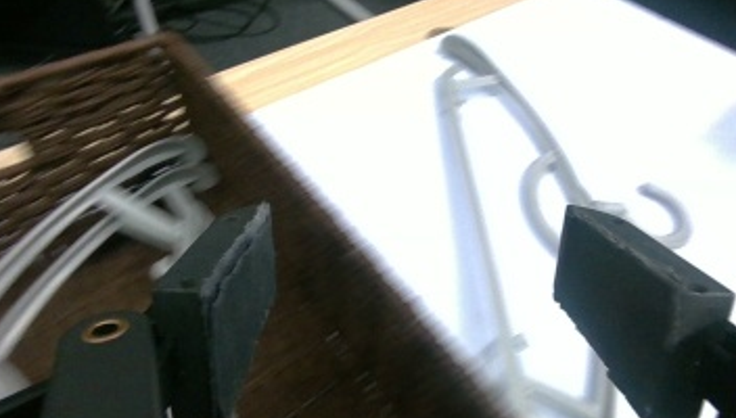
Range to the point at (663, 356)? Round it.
3 inches

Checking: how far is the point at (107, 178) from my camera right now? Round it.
10 inches

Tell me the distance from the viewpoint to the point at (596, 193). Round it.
15 inches

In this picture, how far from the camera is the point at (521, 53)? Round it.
20 inches

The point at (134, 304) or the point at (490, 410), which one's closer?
the point at (490, 410)

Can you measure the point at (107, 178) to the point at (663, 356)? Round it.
11 inches

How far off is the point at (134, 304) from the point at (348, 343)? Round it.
5 inches

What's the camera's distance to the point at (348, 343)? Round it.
10 inches

